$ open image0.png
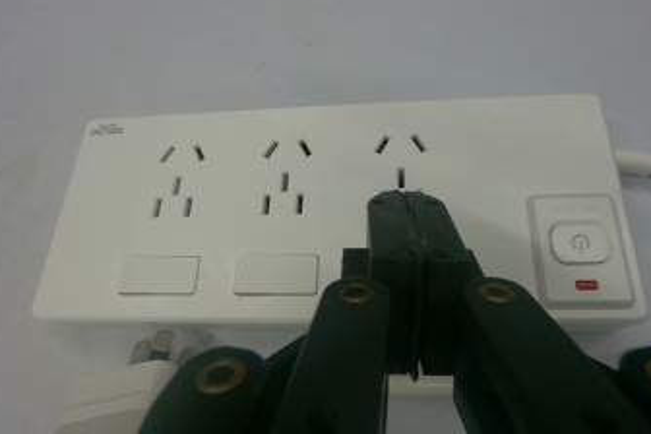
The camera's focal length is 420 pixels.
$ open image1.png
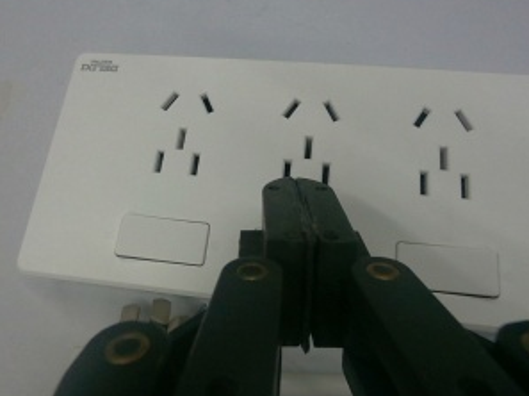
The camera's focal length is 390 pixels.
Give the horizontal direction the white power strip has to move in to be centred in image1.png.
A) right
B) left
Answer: B)
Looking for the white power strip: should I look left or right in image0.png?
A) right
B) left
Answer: B)
